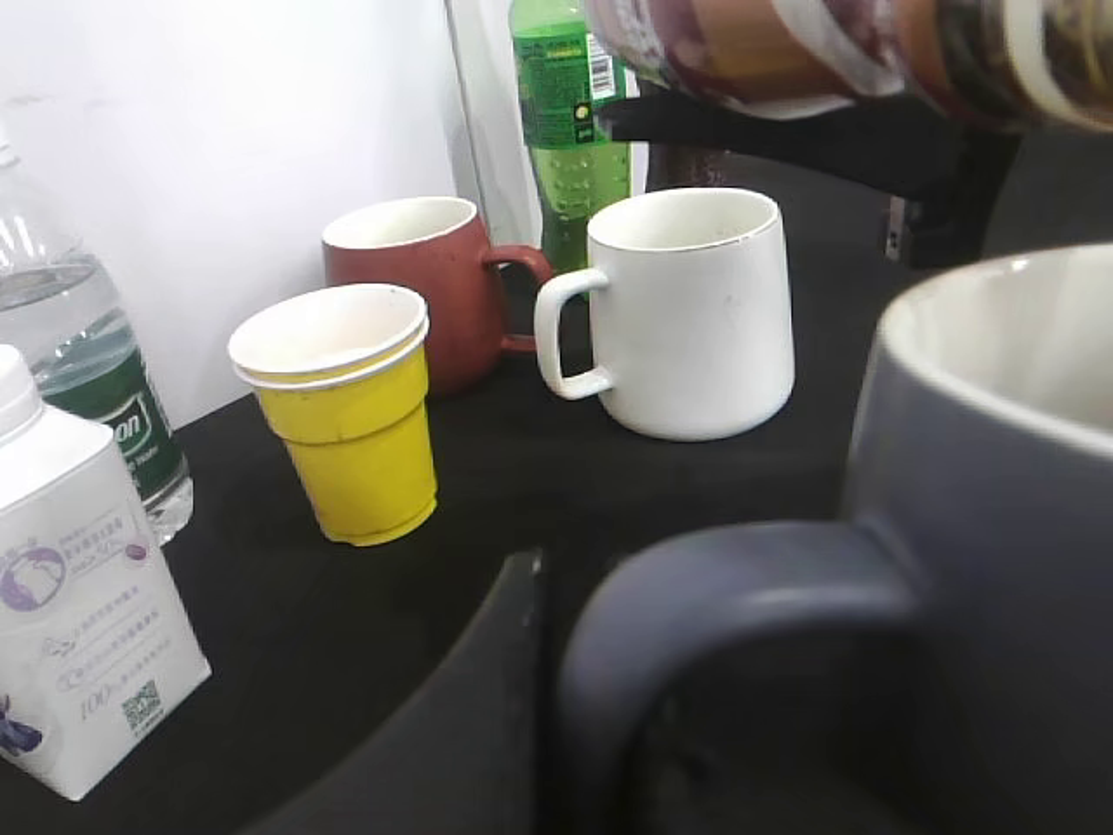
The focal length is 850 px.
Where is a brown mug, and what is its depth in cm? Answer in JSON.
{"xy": [418, 277], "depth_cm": 39.4}
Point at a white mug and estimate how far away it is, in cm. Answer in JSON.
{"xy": [686, 315], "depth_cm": 33.3}
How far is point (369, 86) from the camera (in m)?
0.486
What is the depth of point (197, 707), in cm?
26.3
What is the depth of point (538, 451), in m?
0.364
